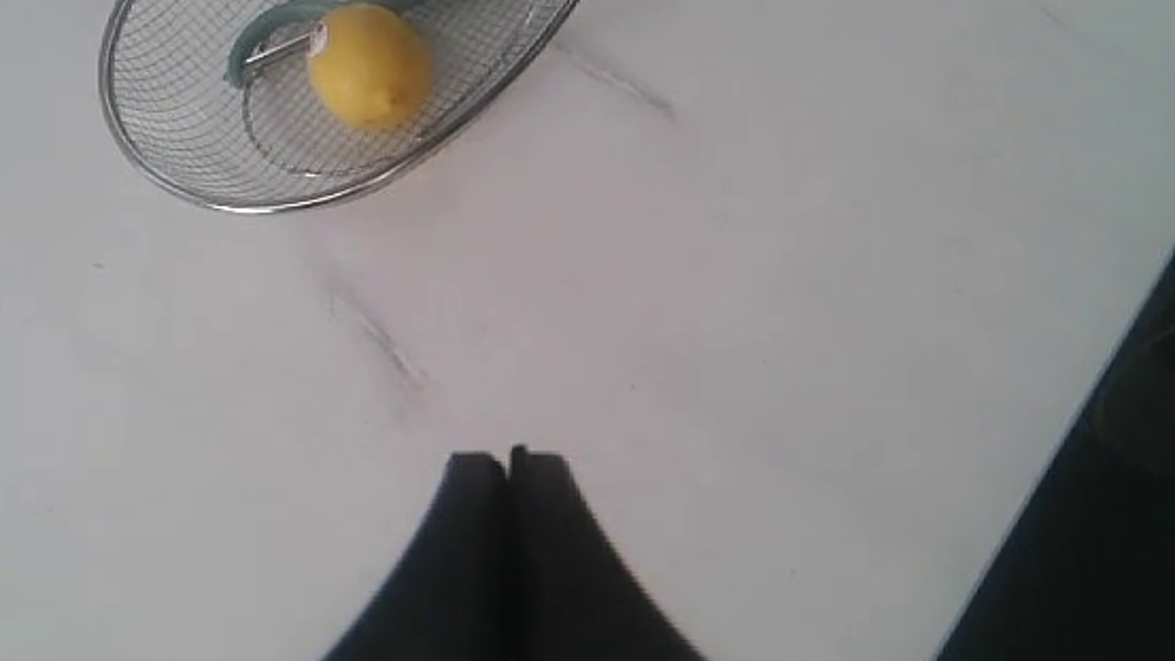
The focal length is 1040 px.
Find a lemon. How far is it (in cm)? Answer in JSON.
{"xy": [370, 69], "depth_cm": 48.2}
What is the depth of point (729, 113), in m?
0.499
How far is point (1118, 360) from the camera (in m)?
0.414
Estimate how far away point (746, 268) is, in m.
0.461
